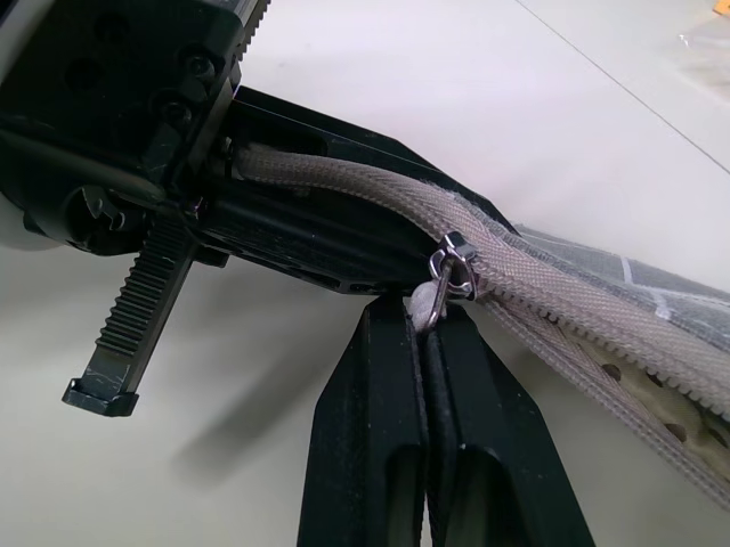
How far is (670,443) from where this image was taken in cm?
7.6

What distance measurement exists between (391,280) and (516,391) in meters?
0.03

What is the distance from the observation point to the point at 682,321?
7.8cm

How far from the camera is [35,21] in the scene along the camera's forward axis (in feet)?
0.22

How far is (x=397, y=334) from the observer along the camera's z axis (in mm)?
71

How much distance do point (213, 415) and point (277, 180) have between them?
0.225ft

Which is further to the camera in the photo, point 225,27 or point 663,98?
point 663,98

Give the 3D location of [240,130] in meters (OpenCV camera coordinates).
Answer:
(-0.025, -0.030, 0.094)

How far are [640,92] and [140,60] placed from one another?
0.30 meters

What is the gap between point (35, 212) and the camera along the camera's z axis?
0.253 feet

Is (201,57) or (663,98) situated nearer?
(201,57)

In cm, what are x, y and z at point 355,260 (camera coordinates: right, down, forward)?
(-0.1, -0.2, 8.4)

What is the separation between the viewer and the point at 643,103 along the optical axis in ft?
0.88

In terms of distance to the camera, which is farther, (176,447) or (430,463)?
(176,447)

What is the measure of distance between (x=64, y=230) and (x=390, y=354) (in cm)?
6.2

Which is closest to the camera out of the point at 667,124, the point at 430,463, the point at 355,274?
the point at 430,463

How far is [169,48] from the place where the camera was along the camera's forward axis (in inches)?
2.90

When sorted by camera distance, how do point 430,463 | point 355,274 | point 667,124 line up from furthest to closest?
point 667,124, point 355,274, point 430,463

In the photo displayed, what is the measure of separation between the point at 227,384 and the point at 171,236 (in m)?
0.05

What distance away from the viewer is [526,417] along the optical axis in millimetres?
62

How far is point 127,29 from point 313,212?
0.140 ft

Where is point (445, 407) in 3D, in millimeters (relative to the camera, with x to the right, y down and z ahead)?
(12, 19, 62)

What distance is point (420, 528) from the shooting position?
0.198ft
